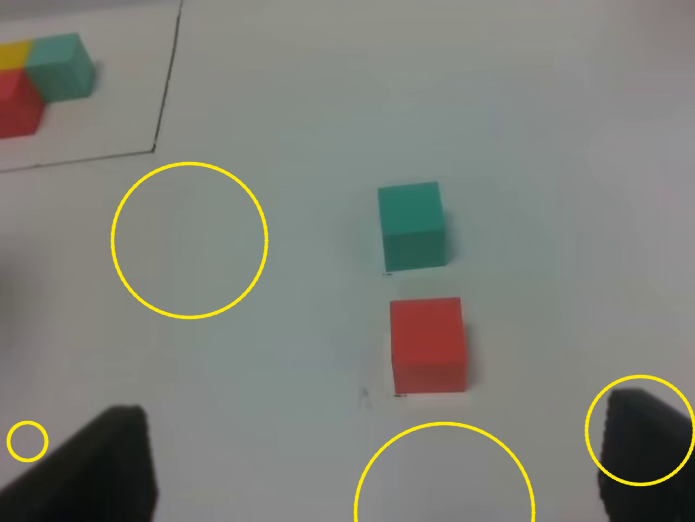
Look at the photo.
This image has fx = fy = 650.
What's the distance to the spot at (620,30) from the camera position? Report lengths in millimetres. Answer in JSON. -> {"value_mm": 541}
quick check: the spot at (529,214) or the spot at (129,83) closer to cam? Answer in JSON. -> {"value": "spot at (529,214)"}
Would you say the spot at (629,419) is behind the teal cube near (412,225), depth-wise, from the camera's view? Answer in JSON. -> {"value": false}
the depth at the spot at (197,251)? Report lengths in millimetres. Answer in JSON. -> {"value_mm": 450}
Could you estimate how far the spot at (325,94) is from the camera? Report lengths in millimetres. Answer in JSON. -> {"value_mm": 541}
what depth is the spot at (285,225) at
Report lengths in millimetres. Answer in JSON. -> {"value_mm": 455}
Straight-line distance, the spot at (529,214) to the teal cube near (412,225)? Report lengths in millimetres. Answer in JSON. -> {"value_mm": 90}
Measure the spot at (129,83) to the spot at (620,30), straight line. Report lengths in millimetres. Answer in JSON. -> {"value_mm": 418}
